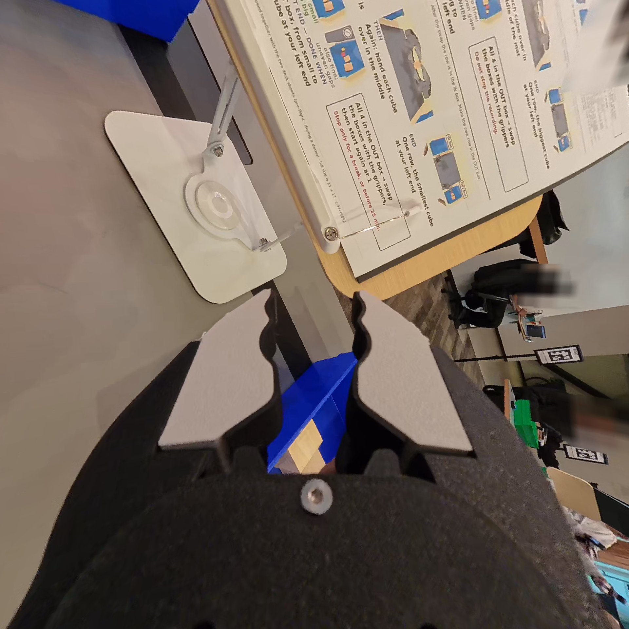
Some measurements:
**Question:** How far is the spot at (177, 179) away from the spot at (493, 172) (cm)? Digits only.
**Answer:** 33.9

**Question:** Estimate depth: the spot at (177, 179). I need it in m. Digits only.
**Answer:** 0.313

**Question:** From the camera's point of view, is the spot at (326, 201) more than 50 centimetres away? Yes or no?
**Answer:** no

